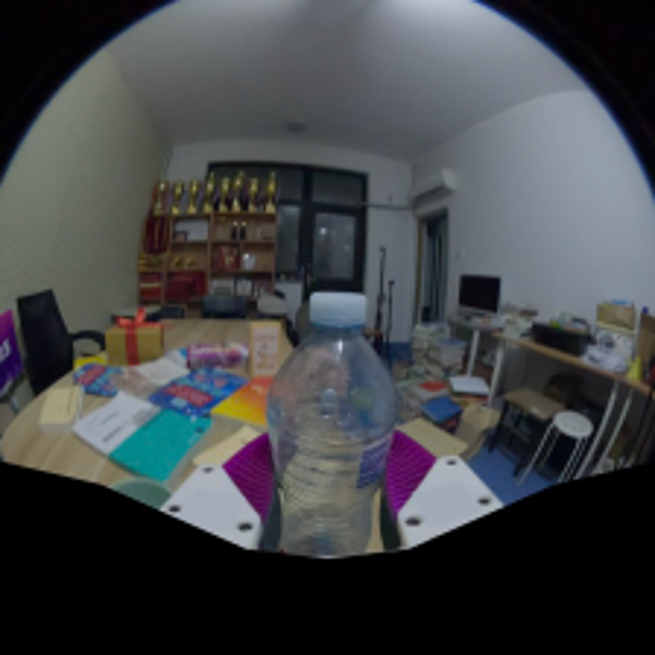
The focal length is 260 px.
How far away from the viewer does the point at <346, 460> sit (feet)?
The point at <346, 460> appears at a camera distance of 0.3 ft.

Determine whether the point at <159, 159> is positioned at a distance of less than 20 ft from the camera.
Yes.

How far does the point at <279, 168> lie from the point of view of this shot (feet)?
From where the picture was taken, the point at <279, 168> is about 10.0 ft away.

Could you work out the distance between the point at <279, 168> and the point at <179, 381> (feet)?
The straight-line distance between the point at <279, 168> and the point at <179, 381> is 11.3 ft.

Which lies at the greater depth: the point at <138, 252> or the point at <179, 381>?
Between the point at <138, 252> and the point at <179, 381>, the object deeper in the scene is the point at <138, 252>.

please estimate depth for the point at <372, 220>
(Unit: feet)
The estimated depth of the point at <372, 220> from the camera is 11.6 ft.

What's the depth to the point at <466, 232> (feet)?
Relative to the camera, the point at <466, 232> sits at a depth of 8.1 ft.

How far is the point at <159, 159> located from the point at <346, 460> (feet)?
The Euclidean distance from the point at <159, 159> to the point at <346, 460> measures 12.9 ft.

